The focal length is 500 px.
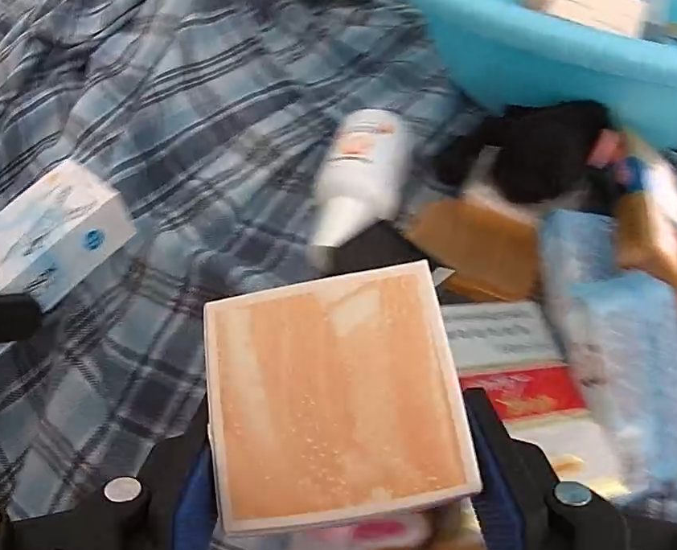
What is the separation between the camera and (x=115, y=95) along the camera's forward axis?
30.8 cm

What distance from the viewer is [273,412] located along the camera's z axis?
3.64 inches

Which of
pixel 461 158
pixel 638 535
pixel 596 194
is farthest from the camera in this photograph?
pixel 461 158

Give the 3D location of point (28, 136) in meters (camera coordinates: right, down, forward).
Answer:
(-0.221, -0.098, 0.291)

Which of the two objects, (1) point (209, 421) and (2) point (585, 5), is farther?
(2) point (585, 5)

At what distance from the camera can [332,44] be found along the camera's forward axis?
0.343 meters

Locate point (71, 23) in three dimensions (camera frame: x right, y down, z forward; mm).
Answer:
(-219, -205, 324)

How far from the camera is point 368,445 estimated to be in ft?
0.289

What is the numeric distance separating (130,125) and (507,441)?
26.5 centimetres

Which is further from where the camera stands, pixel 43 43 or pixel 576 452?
pixel 43 43

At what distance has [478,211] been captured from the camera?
0.227 meters

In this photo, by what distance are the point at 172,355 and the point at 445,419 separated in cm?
15.7

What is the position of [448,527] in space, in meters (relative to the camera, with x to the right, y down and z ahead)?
(0.032, 0.074, 0.129)

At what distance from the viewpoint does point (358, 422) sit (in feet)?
0.295

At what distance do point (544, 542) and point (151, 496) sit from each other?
6.6cm

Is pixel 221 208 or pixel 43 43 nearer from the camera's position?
pixel 221 208

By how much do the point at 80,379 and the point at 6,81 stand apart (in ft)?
0.841

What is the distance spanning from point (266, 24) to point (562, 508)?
37.7 centimetres

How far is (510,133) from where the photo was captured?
208 millimetres

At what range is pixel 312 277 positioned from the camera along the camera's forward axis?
0.229 m

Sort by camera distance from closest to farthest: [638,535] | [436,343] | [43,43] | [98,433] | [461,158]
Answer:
[638,535], [436,343], [98,433], [461,158], [43,43]

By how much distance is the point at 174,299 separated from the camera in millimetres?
228
